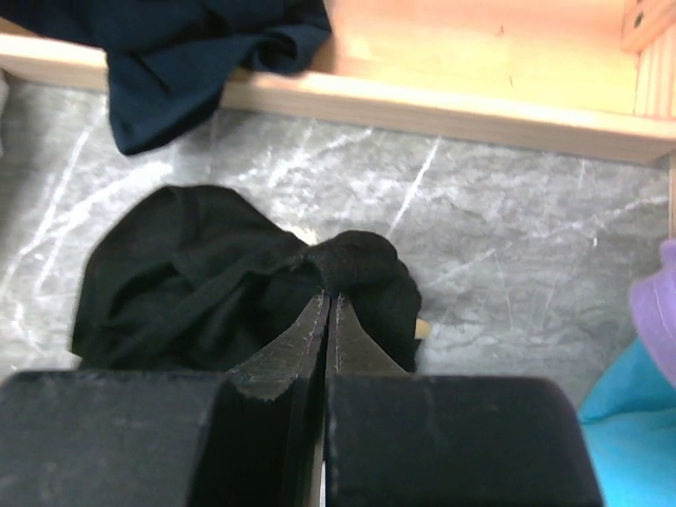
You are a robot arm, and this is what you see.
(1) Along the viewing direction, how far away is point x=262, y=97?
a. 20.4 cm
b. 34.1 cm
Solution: b. 34.1 cm
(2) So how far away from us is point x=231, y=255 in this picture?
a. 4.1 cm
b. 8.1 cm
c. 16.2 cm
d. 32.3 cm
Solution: d. 32.3 cm
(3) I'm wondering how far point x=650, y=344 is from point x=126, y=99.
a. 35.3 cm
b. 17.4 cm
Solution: a. 35.3 cm
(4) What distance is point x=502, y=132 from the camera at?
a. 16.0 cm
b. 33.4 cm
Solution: b. 33.4 cm
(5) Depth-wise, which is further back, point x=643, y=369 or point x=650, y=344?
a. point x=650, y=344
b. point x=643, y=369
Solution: b. point x=643, y=369
